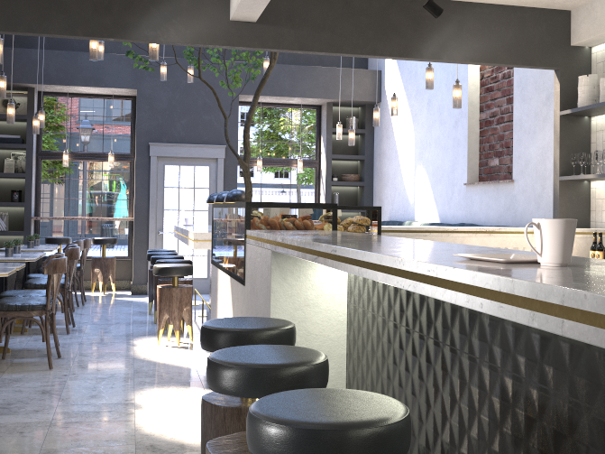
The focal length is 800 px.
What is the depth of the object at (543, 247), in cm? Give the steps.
Edges: (457, 254), (572, 254)
Actual size ≈ 24.8 cm
Apparent size = 572 − 457 = 115 px
Distance from the camera = focal length × actual size / apparent size = 800 × 24.8 / 115 = 172.5 cm
